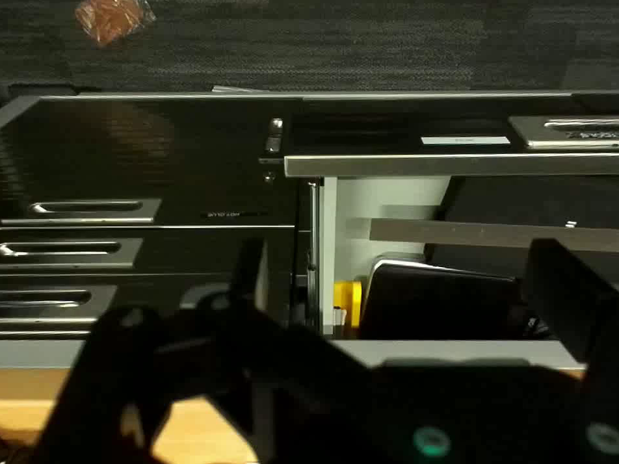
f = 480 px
Q1. Find the distance between the flat metal strip seen at x=512, y=236 and the camera.
A1. 459 millimeters

Q2. please estimate depth for the black case seen at x=439, y=300
A2. 504 millimeters

Q3. How far is the point at x=351, y=220 from me, looking through this camera?
A3. 473 millimeters

Q4. So how far is the point at x=351, y=220 from the flat metal strip seen at x=512, y=236?
A4. 155 millimeters

Q5. Between the point at x=452, y=170 and the black case seen at x=439, y=300, how far is it?
A5. 165 millimeters

